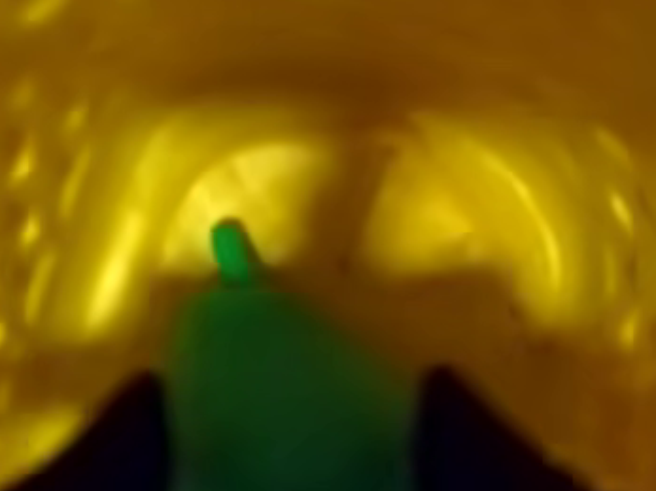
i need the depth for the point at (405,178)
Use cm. 18.3cm.
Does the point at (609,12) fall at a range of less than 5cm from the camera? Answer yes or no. No.
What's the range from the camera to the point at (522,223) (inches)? 7.3in.
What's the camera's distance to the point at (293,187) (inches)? 7.1in.
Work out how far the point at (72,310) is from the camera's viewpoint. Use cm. 17.5cm.
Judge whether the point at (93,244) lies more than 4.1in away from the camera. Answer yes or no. Yes.
